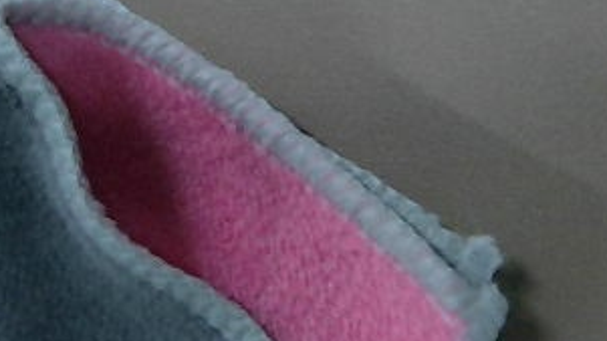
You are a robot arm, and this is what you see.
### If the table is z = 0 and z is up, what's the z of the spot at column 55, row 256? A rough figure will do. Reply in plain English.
Measured up from the table, the spot at column 55, row 256 is at 19 millimeters.

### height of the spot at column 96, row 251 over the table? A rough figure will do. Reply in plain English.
Measured up from the table, the spot at column 96, row 251 is at 18 millimeters.

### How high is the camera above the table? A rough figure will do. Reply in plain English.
The camera is 161 millimeters above the table.

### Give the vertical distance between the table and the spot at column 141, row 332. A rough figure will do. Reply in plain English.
The spot at column 141, row 332 is 17 millimeters above the table.

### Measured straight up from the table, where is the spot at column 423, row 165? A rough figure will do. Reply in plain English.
The spot at column 423, row 165 is 0 millimeters above the table.

